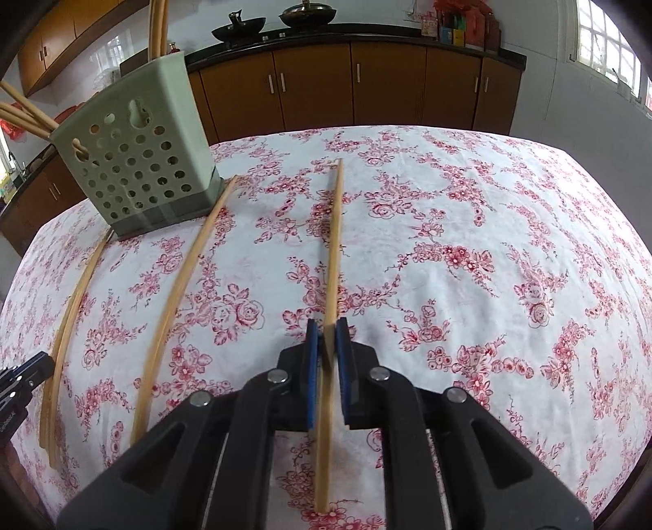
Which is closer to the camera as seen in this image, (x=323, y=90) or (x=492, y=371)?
(x=492, y=371)

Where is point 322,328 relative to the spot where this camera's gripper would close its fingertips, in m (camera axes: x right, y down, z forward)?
(-0.002, -0.003, 0.002)

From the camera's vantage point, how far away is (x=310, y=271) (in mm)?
157

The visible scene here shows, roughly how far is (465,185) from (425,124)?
4.487 ft

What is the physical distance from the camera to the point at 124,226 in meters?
0.189

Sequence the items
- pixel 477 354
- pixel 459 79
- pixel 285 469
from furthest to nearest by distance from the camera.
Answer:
pixel 459 79 → pixel 477 354 → pixel 285 469

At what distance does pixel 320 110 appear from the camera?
45.07 inches

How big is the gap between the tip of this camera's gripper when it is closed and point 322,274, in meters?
0.040

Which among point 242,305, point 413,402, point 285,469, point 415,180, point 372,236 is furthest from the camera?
point 415,180

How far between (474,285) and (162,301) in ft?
0.690

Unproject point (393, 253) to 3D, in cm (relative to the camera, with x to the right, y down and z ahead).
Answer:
(4.5, -0.8, 16.2)

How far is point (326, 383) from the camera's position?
0.113 metres

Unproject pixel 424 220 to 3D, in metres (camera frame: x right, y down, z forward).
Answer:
(0.076, -0.035, 0.180)

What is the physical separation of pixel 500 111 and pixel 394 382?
6.139ft

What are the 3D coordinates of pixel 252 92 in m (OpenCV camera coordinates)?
(-0.364, -0.873, 1.005)

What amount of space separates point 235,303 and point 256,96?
128.3cm

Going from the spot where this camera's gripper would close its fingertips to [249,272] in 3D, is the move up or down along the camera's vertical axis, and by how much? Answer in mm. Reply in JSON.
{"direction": "up", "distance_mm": 32}

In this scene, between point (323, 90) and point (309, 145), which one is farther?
point (323, 90)

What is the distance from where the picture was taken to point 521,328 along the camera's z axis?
117 millimetres

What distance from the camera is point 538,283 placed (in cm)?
13.3

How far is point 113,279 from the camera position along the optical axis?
16.5 cm

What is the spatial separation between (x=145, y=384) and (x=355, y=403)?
0.428 ft

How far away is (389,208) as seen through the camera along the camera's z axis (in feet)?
0.623

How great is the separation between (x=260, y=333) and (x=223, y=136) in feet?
4.545

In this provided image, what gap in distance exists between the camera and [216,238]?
0.598 ft

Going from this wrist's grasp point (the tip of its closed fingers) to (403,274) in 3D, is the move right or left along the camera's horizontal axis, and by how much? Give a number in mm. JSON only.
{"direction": "right", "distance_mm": 47}
